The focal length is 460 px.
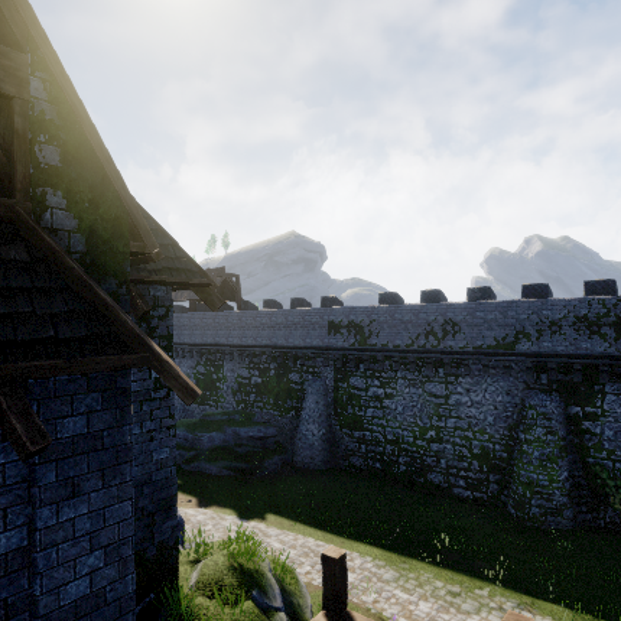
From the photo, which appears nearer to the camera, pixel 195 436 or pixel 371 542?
pixel 371 542

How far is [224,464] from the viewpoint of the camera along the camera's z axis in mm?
27990

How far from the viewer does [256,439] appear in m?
29.7

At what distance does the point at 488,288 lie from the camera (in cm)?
2822

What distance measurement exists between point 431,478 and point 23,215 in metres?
26.3

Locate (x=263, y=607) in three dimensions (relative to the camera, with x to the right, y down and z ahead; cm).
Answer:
(-89, 551, 840)

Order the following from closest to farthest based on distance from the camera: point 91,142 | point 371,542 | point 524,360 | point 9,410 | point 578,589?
point 9,410 < point 91,142 < point 578,589 < point 371,542 < point 524,360

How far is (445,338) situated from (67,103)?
23.4 metres

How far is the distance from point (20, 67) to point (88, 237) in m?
1.49

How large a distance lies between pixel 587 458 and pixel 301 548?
13682 millimetres

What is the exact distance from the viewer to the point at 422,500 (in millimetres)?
24029

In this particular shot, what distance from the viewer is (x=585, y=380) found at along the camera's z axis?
21973 mm

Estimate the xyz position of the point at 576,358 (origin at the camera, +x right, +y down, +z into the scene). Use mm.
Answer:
(12015, 2236, 21870)

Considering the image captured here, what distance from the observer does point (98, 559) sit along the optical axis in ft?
13.7

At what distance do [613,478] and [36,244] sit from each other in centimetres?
2484

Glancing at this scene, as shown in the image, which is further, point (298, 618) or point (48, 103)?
point (298, 618)

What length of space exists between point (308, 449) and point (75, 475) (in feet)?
86.6

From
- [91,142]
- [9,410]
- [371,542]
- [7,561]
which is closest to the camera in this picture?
[9,410]

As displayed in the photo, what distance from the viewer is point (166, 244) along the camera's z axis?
8445mm

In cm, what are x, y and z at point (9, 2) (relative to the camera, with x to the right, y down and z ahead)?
(-253, -258, 375)

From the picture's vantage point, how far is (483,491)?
24565mm

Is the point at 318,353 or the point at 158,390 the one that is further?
the point at 318,353

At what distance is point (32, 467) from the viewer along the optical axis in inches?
149
